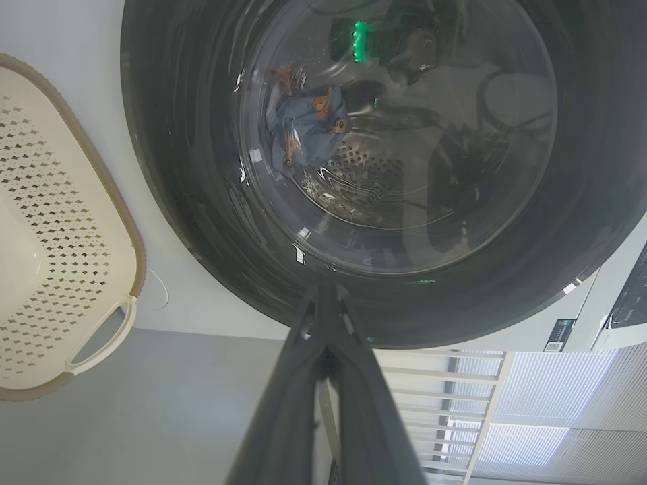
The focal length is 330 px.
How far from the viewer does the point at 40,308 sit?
412 mm

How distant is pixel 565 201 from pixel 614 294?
0.538 ft

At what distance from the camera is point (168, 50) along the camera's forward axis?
0.261m

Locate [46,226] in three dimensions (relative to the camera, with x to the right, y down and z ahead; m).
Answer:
(-0.348, -0.020, 0.417)

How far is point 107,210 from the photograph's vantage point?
1.315 ft

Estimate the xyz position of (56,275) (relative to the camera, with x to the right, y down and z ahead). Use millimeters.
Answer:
(-352, 43, 440)

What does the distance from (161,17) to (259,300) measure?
0.282 m

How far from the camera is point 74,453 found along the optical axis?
1.520 ft

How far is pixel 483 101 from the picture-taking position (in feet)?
0.963

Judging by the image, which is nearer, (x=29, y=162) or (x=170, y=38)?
(x=170, y=38)

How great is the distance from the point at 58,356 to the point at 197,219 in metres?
0.209

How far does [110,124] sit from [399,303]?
0.365 metres

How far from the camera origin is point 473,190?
33.5 cm

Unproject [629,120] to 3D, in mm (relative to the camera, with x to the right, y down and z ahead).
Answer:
(223, -89, 222)

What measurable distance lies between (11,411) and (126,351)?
17.4 centimetres

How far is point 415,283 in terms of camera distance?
36.6cm

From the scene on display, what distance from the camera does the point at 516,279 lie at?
1.077 feet

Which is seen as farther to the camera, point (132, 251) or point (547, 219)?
point (132, 251)

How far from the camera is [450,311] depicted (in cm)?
36.3

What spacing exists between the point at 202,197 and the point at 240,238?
0.056m
